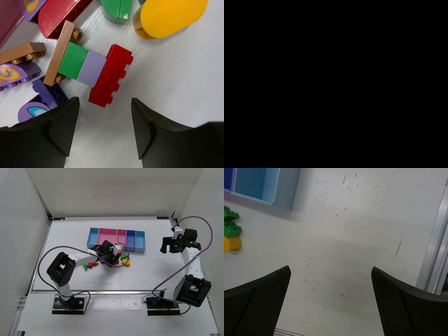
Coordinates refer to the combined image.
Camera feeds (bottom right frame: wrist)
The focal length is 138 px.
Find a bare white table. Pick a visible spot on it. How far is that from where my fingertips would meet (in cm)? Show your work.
Where the fingertips would meet: at (330, 269), depth ≈ 14.9 cm
Bare white table: at (346, 238), depth ≈ 28.8 cm
Ahead = object depth - fingertip depth = 28.8 - 14.9 = 13.9 cm
Right of the fingertips ≈ 2.8 cm
Down from the fingertips ≈ -5.0 cm
Total distance = √(ahead² + right² + down²) = √(13.9² + 2.8² + (-5.0)²) = 15.0 cm
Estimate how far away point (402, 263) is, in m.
0.283
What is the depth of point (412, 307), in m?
0.071
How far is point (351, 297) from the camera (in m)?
0.309
